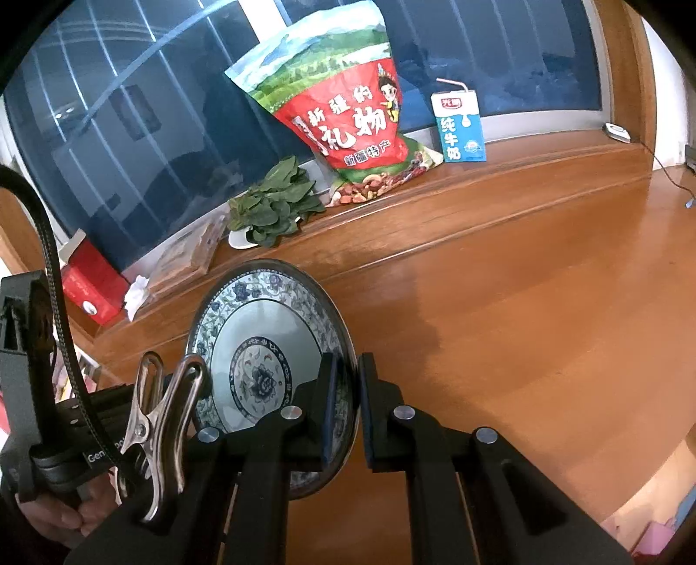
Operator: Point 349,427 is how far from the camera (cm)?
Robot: Measured from the camera, point 349,427 is 11.1 centimetres away.
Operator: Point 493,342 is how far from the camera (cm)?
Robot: Measured from the camera, point 493,342 is 25.3 centimetres away.
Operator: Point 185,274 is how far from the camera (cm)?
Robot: Measured from the camera, point 185,274 is 36.0 centimetres away.
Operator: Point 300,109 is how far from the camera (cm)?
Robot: Measured from the camera, point 300,109 is 25.4 centimetres away.
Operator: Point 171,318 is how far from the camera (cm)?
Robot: Measured from the camera, point 171,318 is 41.3 centimetres away.
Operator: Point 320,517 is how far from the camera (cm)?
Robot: Measured from the camera, point 320,517 is 18.8 centimetres away.
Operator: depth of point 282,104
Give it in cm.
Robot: In camera coordinates, point 282,104 has a depth of 25.5 centimetres.
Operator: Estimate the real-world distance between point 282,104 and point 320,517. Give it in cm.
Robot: Point 282,104 and point 320,517 are 44.9 centimetres apart.
